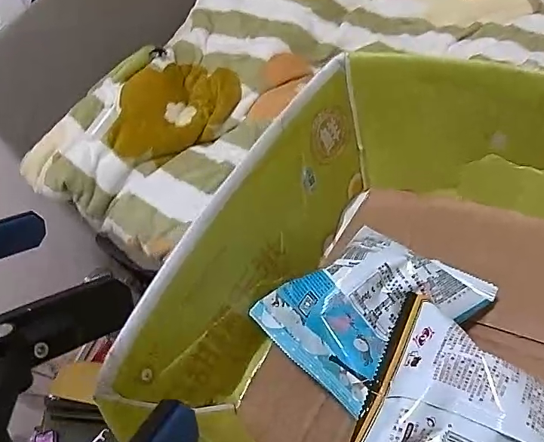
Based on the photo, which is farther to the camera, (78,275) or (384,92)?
(78,275)

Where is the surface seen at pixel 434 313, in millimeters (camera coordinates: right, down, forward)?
(90, 52, 244)

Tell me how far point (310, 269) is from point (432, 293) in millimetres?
114

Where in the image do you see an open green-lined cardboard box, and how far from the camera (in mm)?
(230, 287), 302 mm

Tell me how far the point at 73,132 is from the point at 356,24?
635 mm

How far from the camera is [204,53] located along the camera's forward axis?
98.8cm

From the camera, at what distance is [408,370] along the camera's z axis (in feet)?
0.733

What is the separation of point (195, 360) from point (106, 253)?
3.512 feet

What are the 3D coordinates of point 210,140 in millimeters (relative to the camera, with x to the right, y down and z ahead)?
(-122, -155, 891)

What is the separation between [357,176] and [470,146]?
0.324 ft

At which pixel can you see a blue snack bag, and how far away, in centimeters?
[328,326], 26.1 centimeters

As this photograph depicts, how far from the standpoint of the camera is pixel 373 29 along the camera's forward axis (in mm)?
916

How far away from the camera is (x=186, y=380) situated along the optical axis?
0.936ft

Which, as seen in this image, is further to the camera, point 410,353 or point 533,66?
point 533,66

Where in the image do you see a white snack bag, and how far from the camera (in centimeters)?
(463, 407), 19.9 centimeters

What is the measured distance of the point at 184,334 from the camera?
0.917ft

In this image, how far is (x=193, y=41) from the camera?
1.020m

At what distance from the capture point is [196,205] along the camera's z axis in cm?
77.0

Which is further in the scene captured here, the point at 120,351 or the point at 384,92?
the point at 384,92

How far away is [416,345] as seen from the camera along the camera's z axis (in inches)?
9.16
